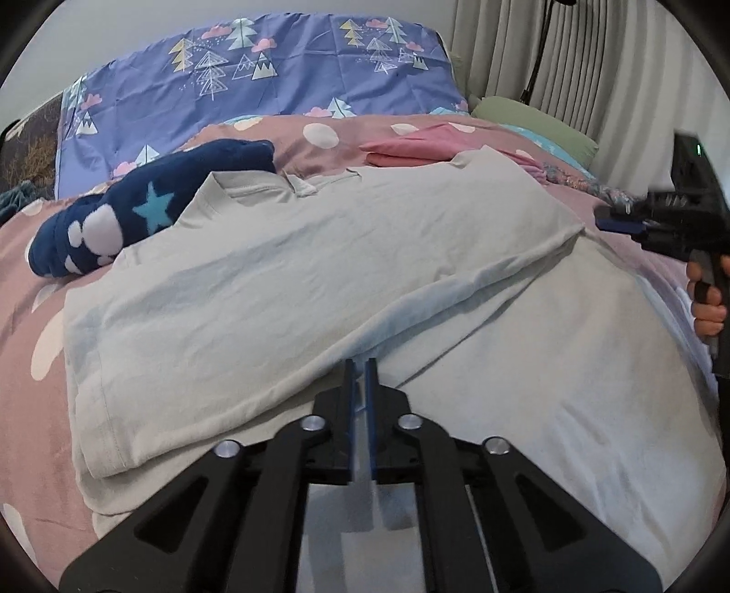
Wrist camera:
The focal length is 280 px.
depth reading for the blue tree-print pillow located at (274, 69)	61.9 cm
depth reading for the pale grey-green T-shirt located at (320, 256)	17.4 cm
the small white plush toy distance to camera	small white plush toy not found
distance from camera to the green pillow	75.9 cm
